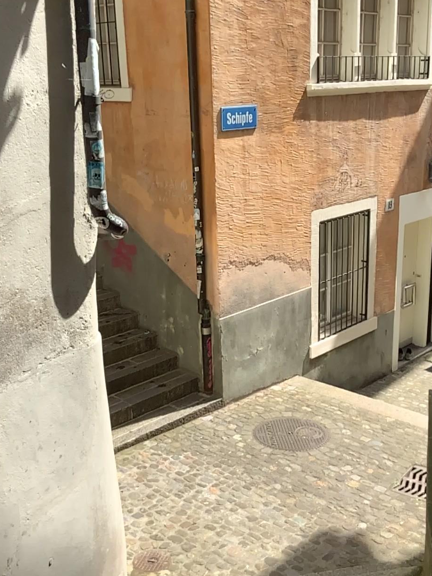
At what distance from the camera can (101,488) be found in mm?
3558

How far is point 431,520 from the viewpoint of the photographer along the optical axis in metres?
2.95

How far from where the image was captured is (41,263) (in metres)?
3.00

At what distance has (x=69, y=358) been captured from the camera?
3.24 meters

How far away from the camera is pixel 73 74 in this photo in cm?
296

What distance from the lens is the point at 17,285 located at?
9.44 feet

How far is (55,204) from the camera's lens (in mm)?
3004

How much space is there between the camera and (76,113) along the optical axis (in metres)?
3.02

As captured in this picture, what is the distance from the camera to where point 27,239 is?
9.50 ft
